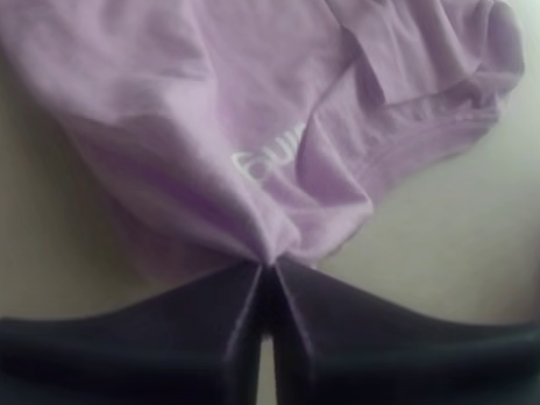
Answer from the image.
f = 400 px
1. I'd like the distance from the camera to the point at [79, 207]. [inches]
That's 6.6 in.
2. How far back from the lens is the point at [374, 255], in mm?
It's 200 mm away.
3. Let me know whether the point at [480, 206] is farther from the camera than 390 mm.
no
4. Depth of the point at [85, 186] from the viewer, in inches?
Roughly 6.7 in from the viewpoint.
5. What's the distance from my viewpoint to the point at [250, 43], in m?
The depth is 0.207 m.
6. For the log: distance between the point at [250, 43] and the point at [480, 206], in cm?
~16.8 cm
